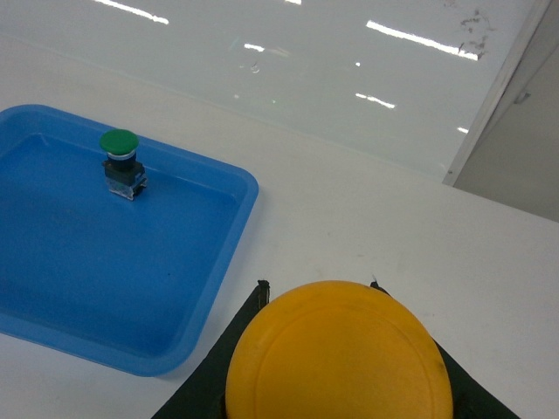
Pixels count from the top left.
To place the shallow blue tray at (x=111, y=278) at the horizontal centre of the image, should we move it left or right? -> Right.
Along the camera's depth axis, is the green cap at (x=117, y=141) farther or closer than the yellow cap at (x=334, y=349)? -> Farther.
Left or right: which way does the yellow cap at (x=334, y=349) travel to reach the green cap at (x=117, y=141) in this shot? -> Left.
The shallow blue tray at (x=111, y=278) doesn't move. Which direction in the frame, up or down, does the green cap at (x=117, y=141) have to travel to reach it? -> Down.
Is the green cap at (x=117, y=141) skinnier than 2 centimeters? -> No.
